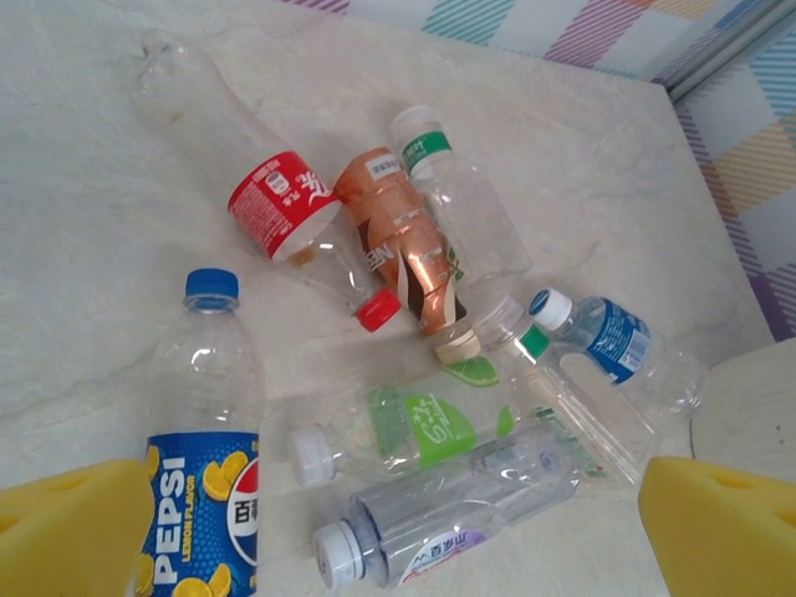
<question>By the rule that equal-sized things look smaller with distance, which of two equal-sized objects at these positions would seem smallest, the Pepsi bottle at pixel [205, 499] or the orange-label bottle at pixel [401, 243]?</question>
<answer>the orange-label bottle</answer>
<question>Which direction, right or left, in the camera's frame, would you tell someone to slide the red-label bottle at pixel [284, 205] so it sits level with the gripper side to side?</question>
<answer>right</answer>
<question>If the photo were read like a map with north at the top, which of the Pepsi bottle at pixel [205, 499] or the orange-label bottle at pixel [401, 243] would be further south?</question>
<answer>the Pepsi bottle</answer>
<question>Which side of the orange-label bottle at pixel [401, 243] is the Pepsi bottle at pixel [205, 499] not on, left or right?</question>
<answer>right</answer>
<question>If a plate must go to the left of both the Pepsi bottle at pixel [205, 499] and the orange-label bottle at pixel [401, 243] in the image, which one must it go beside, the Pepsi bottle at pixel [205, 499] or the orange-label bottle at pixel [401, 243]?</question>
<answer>the Pepsi bottle</answer>
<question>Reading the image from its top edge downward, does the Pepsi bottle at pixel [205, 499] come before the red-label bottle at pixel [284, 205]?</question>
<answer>no</answer>
